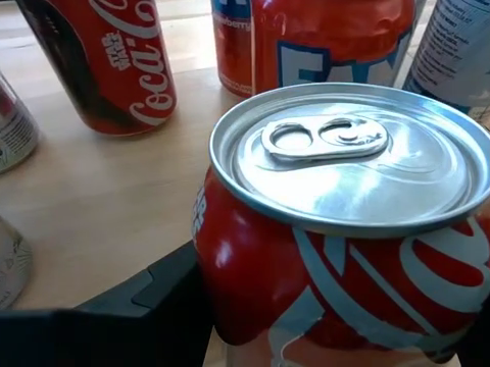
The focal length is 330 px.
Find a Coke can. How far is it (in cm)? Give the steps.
Pixel: (99, 35)
Opposite edges: (57, 71), (163, 47)
Size in pixels = sqrt((163 - 57)^2 + (71 - 47)^2) = 109 px
Actual size: about 5.9 cm
Depth = focal length * actual size / size in pixels = 330 * 5.9 / 109 = 17.9 cm
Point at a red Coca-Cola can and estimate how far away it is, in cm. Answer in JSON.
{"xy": [349, 232], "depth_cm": 6.0}
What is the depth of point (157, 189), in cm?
20.0
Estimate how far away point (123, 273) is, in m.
0.168
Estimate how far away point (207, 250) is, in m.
0.073
